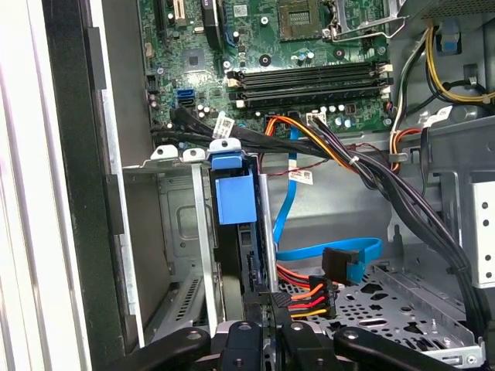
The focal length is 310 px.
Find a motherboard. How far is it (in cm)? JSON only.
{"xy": [246, 61], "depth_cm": 30.8}
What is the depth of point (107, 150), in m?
0.160
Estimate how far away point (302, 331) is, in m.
0.110
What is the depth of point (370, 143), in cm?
31.9
